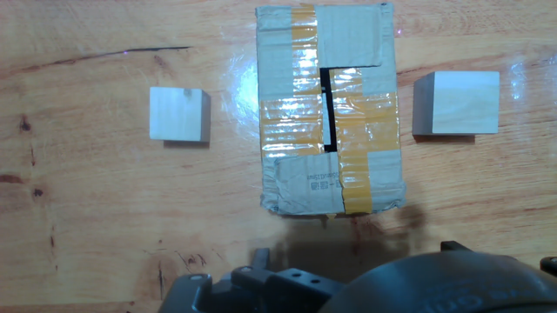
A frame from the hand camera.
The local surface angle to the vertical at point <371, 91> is 89 deg.
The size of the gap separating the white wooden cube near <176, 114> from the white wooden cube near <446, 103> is 0.210 m.
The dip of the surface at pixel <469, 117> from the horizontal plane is 4 deg.
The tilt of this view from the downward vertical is 2 deg.
